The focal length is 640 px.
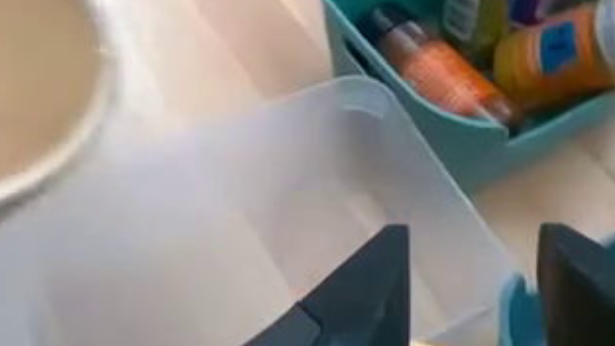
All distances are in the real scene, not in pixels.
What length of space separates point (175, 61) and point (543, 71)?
0.704 feet

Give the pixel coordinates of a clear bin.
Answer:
[238, 230]

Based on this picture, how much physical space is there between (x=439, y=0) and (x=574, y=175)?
0.144 metres

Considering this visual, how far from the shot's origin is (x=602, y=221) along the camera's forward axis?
334 millimetres

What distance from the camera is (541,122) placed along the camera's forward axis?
0.364 m

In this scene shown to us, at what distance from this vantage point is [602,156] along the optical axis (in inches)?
14.17

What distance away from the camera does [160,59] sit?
39.8 centimetres

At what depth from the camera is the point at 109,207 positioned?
0.336 metres

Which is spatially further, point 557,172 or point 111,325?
point 557,172

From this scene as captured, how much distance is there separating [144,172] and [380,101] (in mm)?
114

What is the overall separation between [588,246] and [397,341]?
3.2 centimetres

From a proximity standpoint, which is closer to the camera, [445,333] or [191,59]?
[445,333]

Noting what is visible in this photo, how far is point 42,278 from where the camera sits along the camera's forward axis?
317mm

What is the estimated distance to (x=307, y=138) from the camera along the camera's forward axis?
32.5 centimetres

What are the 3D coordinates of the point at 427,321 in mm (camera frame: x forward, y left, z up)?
(301, -57, -70)

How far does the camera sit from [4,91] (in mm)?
134

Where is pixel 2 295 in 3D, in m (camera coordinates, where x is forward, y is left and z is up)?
(0.312, 0.133, -0.054)

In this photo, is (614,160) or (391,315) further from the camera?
(614,160)
